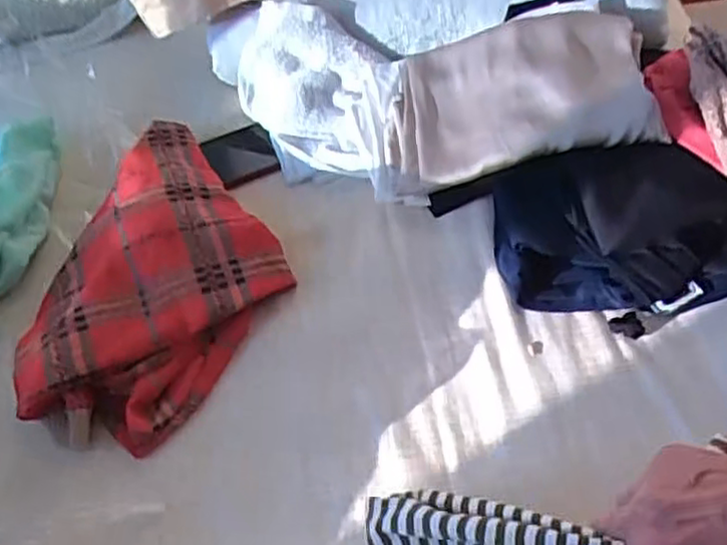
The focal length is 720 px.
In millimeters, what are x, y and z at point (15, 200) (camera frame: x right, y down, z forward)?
(-364, -75, 740)

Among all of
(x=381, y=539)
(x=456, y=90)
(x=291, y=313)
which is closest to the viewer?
(x=381, y=539)

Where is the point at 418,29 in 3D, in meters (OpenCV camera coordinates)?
(0.064, -0.284, 0.837)

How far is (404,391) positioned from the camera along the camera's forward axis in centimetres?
63.4

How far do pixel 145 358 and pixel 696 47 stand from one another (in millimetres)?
618

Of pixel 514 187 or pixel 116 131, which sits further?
pixel 116 131

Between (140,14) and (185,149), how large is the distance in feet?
0.714

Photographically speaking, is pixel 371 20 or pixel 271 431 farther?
pixel 371 20

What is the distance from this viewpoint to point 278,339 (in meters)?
0.656

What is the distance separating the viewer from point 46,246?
741 mm

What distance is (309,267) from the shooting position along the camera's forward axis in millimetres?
709

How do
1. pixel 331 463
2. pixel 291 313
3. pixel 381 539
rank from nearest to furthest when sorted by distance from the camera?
pixel 381 539 < pixel 331 463 < pixel 291 313

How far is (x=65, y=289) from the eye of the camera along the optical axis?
2.257 ft

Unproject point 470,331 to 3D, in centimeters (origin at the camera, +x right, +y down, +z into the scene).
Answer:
(9.7, 5.4, 66.0)

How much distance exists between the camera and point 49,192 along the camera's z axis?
0.793m

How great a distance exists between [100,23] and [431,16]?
0.445 meters

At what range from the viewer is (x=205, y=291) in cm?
66.5

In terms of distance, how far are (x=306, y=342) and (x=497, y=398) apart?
17.6cm

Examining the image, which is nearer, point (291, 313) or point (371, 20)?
point (291, 313)

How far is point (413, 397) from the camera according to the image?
2.074ft

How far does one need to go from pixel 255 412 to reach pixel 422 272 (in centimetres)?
20.8

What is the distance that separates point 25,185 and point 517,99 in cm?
52.6

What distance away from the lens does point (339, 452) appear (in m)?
0.606
